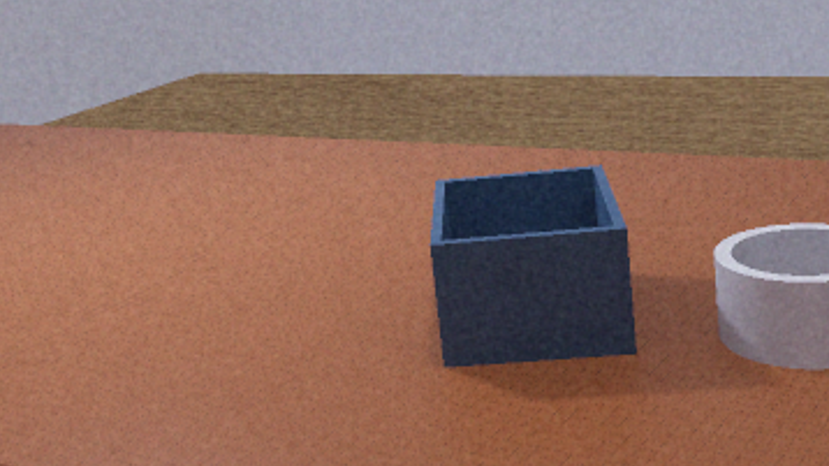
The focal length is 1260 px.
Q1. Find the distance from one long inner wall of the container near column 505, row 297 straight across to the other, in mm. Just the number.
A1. 95

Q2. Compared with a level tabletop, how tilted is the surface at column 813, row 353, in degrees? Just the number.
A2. 90

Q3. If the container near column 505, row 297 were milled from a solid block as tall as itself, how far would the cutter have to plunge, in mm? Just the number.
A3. 67

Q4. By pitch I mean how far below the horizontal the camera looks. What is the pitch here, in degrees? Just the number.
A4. 18

